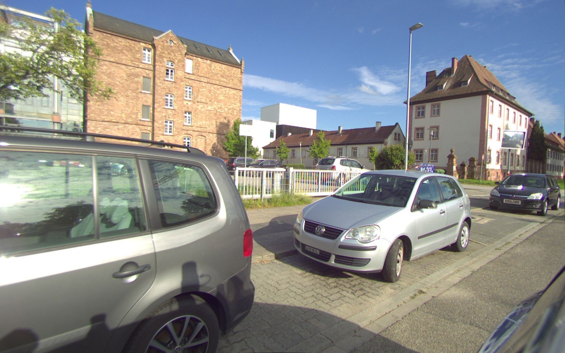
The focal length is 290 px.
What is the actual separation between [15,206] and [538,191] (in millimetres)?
14171

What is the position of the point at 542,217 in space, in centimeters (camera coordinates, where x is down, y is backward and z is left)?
(143, -982, -887)

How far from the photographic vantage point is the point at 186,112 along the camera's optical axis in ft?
148

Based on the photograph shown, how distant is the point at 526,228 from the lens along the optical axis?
7.74m

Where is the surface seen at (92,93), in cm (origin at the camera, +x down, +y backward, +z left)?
(-182, -690, 440)

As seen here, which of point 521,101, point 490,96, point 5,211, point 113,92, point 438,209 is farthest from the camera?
point 521,101

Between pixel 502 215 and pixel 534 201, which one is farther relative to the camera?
pixel 534 201

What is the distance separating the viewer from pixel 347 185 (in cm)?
537

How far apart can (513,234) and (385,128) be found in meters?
49.1

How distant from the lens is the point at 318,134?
55713mm

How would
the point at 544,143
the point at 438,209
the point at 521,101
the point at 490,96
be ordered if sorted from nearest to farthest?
the point at 438,209, the point at 490,96, the point at 521,101, the point at 544,143

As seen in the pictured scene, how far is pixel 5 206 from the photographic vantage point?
2441mm

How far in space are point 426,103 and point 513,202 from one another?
1516 inches

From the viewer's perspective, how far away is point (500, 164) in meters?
42.4

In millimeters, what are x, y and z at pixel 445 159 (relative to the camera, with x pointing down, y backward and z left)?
(-1955, -42676, -24386)

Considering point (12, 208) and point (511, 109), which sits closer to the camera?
point (12, 208)

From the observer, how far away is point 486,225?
7.84 meters

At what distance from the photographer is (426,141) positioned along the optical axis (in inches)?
1761

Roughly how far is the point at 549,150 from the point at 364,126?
42966mm

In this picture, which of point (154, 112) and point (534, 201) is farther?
point (154, 112)

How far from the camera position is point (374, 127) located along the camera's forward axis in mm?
55441

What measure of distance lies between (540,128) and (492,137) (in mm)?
34741

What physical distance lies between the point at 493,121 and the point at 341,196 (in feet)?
149
